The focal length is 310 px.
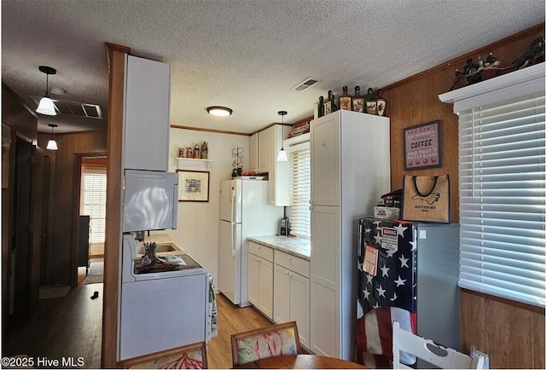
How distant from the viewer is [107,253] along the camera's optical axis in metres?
1.98

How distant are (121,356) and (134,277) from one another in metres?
0.49

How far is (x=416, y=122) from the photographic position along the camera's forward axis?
246 cm

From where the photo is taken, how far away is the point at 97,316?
148 inches

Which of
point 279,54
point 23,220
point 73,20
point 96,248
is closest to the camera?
point 73,20

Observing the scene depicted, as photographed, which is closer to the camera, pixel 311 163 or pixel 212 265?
pixel 311 163

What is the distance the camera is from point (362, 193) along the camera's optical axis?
256 cm

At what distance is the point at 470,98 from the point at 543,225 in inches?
34.1

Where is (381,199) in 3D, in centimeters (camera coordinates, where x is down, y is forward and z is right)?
(11, 245, 86)

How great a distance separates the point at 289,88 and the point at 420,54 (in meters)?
1.08

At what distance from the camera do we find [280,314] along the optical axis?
334cm

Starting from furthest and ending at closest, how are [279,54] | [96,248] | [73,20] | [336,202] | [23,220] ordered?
1. [96,248]
2. [23,220]
3. [336,202]
4. [279,54]
5. [73,20]

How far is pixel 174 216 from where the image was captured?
221 cm

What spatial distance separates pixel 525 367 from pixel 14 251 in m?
4.53

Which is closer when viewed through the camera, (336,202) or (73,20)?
(73,20)

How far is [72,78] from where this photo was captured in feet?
8.57

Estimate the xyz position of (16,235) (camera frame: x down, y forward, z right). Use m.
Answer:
(0.56, 3.41, -2.83)

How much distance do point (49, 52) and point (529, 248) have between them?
10.9ft

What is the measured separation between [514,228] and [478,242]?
24 cm

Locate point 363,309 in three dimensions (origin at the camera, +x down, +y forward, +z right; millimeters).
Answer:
(907, 2246, 653)

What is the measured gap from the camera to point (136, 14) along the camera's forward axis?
1684 mm

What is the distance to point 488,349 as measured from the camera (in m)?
1.96

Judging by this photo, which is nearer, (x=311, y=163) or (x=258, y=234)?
(x=311, y=163)
